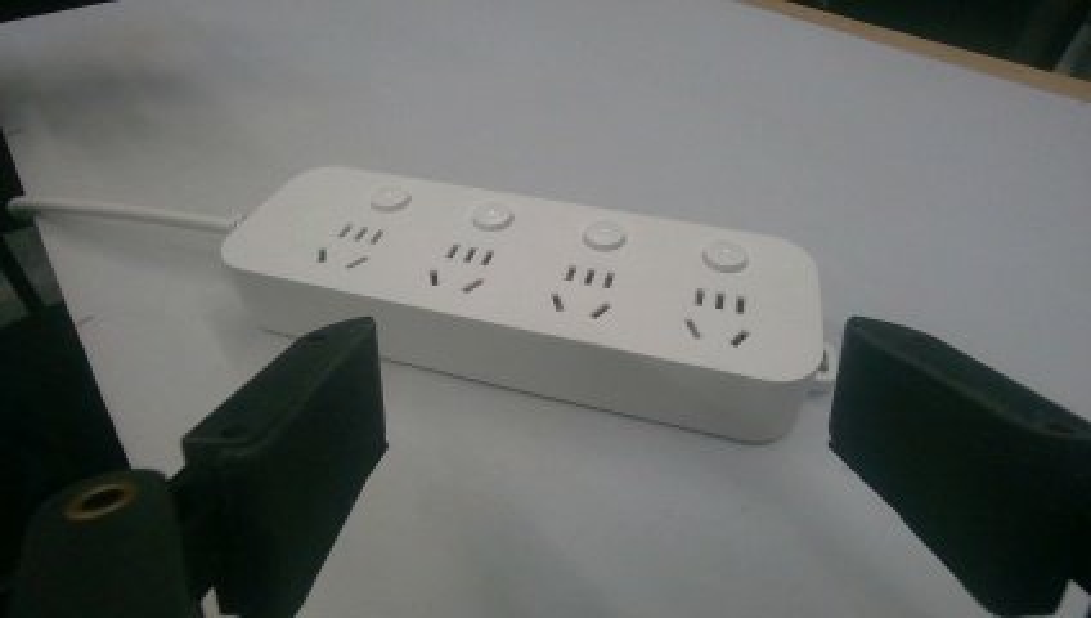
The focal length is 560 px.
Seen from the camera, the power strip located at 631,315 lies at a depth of 17.1 cm.
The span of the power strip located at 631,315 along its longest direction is 20.0 cm.
